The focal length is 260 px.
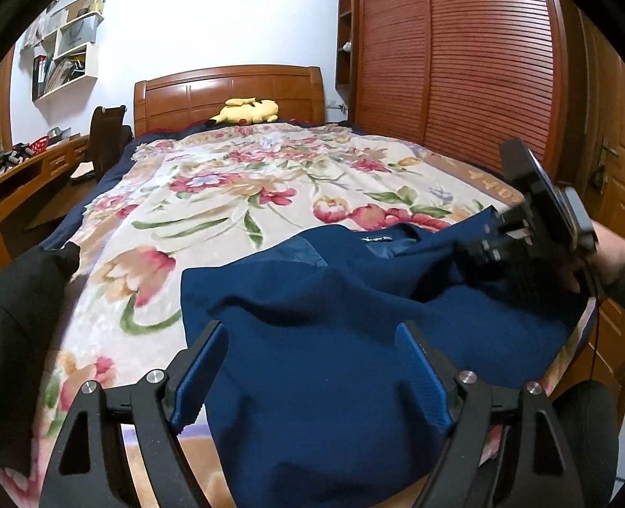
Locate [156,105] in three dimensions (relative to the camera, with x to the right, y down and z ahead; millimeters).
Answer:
(-1072, -1038, 1317)

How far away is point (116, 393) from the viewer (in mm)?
60

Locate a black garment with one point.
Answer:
[23,312]

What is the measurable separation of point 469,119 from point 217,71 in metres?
1.618

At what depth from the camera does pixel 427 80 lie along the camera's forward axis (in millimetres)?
936

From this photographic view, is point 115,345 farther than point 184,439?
Yes

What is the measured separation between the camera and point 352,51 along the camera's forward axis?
1.331 meters

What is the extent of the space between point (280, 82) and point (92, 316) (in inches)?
74.86

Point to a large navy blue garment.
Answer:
(317,320)

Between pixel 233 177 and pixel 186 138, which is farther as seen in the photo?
pixel 186 138

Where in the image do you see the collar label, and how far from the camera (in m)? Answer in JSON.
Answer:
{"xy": [376, 240], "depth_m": 0.368}

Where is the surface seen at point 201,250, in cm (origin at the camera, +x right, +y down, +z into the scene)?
(-16.9, -0.6, 36.8)

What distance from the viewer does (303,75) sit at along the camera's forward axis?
5.314ft

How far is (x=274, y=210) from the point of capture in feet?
1.617

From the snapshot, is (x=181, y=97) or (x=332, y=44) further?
(x=332, y=44)

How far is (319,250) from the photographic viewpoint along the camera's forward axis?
330 mm

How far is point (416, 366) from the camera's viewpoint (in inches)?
3.42

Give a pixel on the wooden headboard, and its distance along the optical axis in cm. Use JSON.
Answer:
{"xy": [230, 92], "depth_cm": 147.9}

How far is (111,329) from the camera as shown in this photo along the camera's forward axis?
22.3 cm

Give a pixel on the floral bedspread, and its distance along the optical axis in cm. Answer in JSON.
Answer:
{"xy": [218, 196], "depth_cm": 55.5}

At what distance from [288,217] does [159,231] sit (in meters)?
0.247

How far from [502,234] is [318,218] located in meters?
0.338

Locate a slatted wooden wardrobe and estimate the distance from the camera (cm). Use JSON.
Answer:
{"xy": [455, 62], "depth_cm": 75.4}
